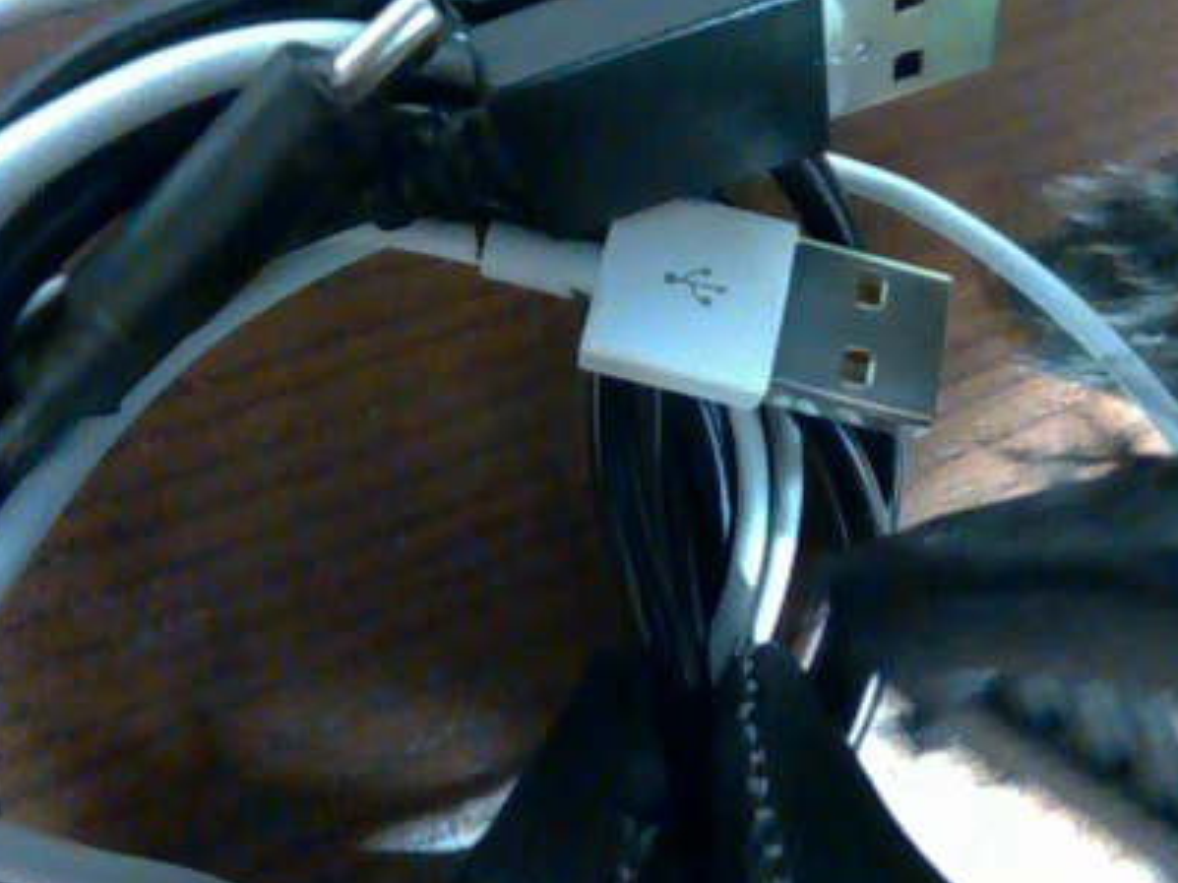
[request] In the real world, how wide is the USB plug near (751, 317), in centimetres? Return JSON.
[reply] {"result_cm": 1.5}
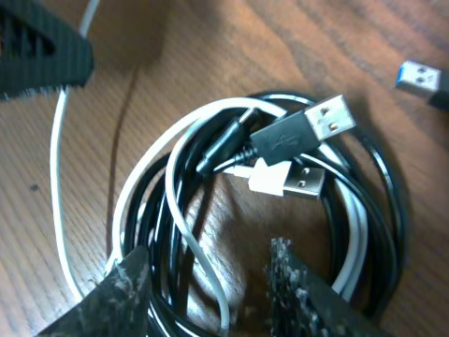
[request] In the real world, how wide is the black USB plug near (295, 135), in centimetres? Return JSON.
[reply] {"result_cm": 1.3}
